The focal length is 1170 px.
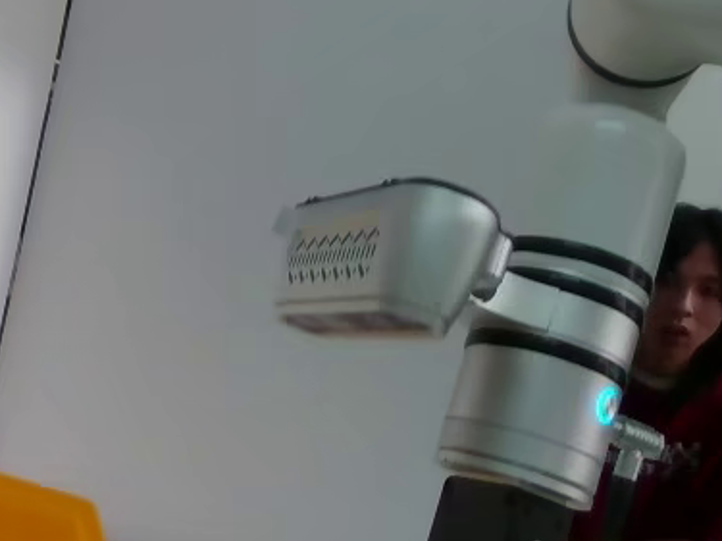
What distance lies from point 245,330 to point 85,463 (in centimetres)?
14.9

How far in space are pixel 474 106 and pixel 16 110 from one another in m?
0.302

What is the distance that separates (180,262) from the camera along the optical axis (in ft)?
2.631

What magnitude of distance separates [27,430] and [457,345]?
1.013 ft

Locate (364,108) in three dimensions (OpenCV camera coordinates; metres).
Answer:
(0.002, -0.107, 0.785)

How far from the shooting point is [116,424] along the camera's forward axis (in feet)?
2.642

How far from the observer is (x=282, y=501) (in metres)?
0.785

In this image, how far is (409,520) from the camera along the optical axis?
77.3 centimetres

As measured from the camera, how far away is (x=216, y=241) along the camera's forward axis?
0.798 m

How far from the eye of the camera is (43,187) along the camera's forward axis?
0.818 m

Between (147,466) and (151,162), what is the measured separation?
8.31 inches

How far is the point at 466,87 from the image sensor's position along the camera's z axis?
2.545ft

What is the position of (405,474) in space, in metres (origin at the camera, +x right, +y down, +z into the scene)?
(0.029, 0.135, 0.775)

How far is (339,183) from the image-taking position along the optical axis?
0.787m

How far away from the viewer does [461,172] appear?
77.6 cm

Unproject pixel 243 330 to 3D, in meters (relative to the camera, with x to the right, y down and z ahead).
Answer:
(-0.080, 0.041, 0.794)

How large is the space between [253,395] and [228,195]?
138 mm

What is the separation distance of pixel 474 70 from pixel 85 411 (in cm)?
35.1
